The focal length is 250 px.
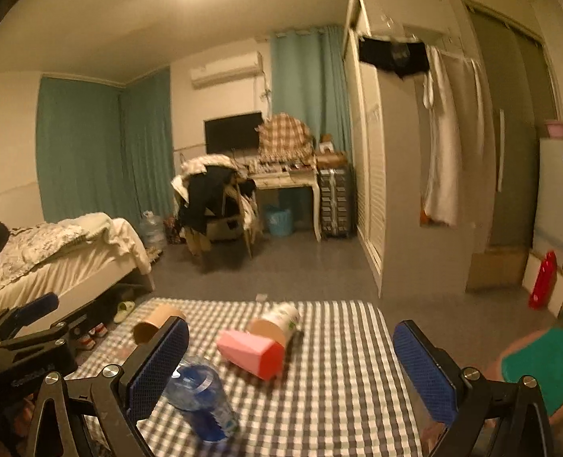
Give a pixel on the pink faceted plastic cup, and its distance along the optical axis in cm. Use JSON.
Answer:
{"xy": [252, 354], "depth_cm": 31.5}

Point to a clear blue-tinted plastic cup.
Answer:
(202, 400)

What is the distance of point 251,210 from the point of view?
2082 millimetres

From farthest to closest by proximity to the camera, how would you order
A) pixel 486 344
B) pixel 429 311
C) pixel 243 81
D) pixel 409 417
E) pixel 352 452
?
pixel 243 81
pixel 429 311
pixel 486 344
pixel 409 417
pixel 352 452

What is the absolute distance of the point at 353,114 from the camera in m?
2.220

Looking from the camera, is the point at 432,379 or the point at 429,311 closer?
the point at 432,379

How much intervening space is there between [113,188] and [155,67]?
1.823m

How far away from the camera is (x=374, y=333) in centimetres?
40.1

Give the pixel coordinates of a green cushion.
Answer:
(543, 363)

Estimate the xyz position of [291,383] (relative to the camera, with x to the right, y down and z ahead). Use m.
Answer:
(0.013, 0.230, 0.316)

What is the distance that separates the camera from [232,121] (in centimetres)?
266.5

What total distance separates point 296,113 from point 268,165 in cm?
69.9

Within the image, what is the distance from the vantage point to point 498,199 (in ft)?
3.496

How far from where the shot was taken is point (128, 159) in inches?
122.57

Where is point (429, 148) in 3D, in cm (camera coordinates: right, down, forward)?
(75.9, -43.4, 106.7)

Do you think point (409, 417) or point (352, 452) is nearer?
point (352, 452)

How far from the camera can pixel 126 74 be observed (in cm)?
251.8

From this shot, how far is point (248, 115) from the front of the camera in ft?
8.590

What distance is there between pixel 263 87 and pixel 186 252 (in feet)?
6.771

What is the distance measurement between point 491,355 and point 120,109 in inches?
188.36

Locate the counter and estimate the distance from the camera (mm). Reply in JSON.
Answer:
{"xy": [331, 378], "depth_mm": 315}
